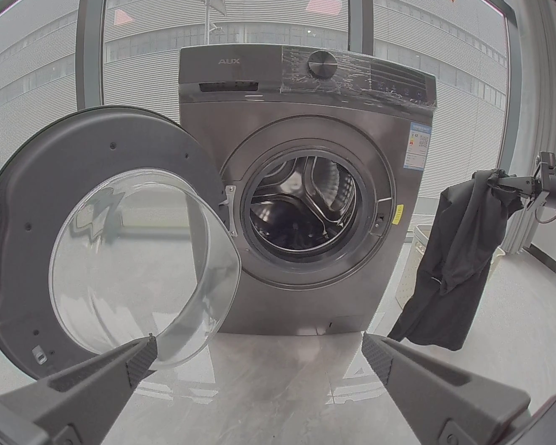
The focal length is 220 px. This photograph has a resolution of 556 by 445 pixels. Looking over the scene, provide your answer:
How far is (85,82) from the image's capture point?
76.6 cm

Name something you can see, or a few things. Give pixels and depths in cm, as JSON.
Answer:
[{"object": "open door", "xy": [104, 243], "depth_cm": 21.7}]

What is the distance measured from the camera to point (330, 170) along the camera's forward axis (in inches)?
30.86

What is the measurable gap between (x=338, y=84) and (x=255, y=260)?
0.457 meters

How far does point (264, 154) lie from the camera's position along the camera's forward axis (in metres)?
0.462

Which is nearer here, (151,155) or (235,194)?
(151,155)

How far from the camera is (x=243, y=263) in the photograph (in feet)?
1.885

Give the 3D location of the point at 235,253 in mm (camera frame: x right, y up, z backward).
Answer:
(-71, -52, -363)

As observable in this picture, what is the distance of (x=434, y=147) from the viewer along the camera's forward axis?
127.7 centimetres

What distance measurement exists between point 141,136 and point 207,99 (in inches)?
8.63

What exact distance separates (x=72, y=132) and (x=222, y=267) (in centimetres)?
30.5

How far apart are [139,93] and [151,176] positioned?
112.4 cm

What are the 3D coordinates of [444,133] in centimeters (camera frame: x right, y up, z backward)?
(114.7, 60.5, -124.0)

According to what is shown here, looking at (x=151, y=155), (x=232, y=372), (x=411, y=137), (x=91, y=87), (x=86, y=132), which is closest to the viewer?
(x=86, y=132)

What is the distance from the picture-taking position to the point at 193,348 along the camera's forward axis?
0.971 feet

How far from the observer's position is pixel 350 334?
2.408 ft

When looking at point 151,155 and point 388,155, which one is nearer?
point 151,155

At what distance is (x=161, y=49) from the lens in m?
0.886
